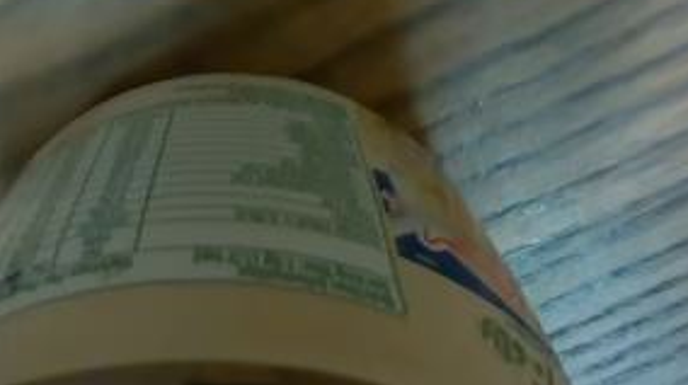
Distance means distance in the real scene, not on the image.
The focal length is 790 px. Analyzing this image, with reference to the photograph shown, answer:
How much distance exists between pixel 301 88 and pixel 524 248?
43 mm

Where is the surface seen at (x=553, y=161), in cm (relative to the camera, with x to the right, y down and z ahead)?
(2.8, -0.5, 11.3)

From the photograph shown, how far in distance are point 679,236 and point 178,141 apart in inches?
3.06

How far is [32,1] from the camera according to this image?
0.316ft

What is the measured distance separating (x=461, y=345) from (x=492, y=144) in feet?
0.179

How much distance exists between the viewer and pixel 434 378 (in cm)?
5.6

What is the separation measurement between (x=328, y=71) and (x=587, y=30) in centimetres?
3.3

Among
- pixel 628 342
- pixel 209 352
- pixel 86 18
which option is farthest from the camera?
pixel 628 342

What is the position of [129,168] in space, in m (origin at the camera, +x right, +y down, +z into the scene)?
(-0.020, -0.002, 0.073)

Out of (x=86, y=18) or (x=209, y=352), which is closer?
(x=209, y=352)

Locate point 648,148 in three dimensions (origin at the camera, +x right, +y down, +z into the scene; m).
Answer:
(0.040, -0.006, 0.113)

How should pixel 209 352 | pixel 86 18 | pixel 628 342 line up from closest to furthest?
1. pixel 209 352
2. pixel 86 18
3. pixel 628 342

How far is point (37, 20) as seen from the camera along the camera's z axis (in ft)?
0.320

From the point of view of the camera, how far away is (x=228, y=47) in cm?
10.2

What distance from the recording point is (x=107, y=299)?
0.185ft

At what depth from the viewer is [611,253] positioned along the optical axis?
0.397 ft

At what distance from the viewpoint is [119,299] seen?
2.21 inches

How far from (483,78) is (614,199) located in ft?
0.088

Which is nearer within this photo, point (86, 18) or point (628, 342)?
point (86, 18)

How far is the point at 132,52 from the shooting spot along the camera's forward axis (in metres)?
0.101

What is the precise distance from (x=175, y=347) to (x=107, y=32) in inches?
2.35

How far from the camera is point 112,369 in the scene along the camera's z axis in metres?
0.051

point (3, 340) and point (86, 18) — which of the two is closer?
point (3, 340)
